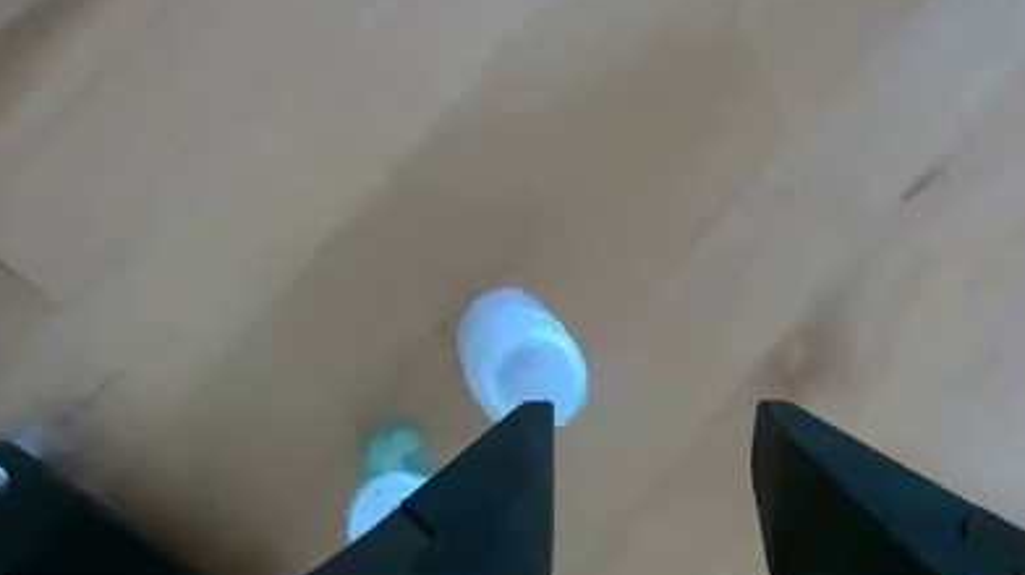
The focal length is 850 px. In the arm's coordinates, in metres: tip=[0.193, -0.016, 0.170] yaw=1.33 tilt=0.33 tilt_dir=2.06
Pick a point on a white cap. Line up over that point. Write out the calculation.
White cap: at (521, 354)
Where the gripper would land: (470, 285)
Error right in the image ≈ 0.007 m
Error up in the image ≈ -0.014 m
Image right, in the arm's axes = (cos(yaw), sin(yaw)) = (cos(1.33), sin(1.33)) = (0.238, 0.971)
Image up, in the arm's axes = (-sin(yaw), cos(yaw)) = (-0.971, 0.238)
Move = error right × image right + error up × image up = 0.007 × (0.238, 0.971) + (-0.014) × (-0.971, 0.238) = (0.015, 0.003) m
New position = tip + move = (0.193, -0.016) + (0.015, 0.003) = (0.208, -0.013) m
Distance to move = √(0.015² + 0.003²) = 0.015 m
Lined up already (within 0.02 m)? 0.015 < 0.02, so yes
